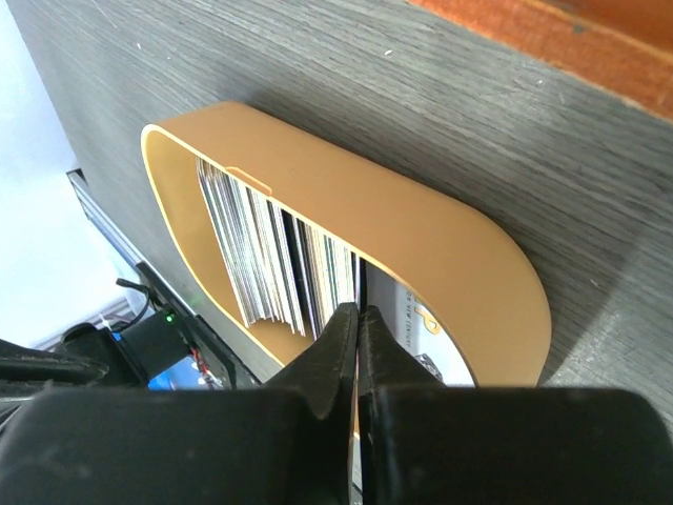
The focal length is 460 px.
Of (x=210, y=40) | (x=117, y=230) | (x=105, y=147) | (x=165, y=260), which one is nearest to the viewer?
(x=210, y=40)

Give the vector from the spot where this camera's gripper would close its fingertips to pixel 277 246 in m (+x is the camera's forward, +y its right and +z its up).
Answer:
(0.027, -0.029, 0.022)

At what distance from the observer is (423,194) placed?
135 millimetres

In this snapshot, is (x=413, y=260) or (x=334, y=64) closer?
(x=413, y=260)

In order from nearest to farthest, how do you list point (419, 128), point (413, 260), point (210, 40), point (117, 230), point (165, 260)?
point (413, 260) < point (419, 128) < point (210, 40) < point (165, 260) < point (117, 230)

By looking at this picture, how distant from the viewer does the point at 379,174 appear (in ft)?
0.477

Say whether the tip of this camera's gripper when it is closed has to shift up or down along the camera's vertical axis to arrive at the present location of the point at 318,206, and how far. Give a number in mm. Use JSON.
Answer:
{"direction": "up", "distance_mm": 33}

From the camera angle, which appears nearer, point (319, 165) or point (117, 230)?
point (319, 165)

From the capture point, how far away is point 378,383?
3.17 inches

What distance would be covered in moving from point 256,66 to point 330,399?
0.512 feet

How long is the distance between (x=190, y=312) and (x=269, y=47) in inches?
15.21

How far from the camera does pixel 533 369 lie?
126 mm

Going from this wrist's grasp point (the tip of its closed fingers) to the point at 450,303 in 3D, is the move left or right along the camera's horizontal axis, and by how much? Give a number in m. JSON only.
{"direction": "right", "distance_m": 0.020}

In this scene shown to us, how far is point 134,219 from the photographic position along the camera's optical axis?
503 mm

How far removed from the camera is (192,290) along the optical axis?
1.512 ft

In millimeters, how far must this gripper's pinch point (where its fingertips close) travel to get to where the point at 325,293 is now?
24

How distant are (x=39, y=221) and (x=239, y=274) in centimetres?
61.9

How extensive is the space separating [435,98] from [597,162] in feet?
0.156

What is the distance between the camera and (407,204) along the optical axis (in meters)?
0.129

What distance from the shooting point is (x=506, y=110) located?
11.3 cm

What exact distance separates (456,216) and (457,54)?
43 mm

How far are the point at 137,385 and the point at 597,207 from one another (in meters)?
0.489

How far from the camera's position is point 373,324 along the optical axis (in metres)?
0.120

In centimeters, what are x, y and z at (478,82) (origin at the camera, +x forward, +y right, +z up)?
(11.5, 3.7, 4.4)

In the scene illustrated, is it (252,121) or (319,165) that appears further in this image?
(252,121)

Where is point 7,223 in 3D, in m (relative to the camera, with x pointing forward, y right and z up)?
(0.657, -0.455, 0.040)

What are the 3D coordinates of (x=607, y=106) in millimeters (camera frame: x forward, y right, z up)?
(95, 59, 32)
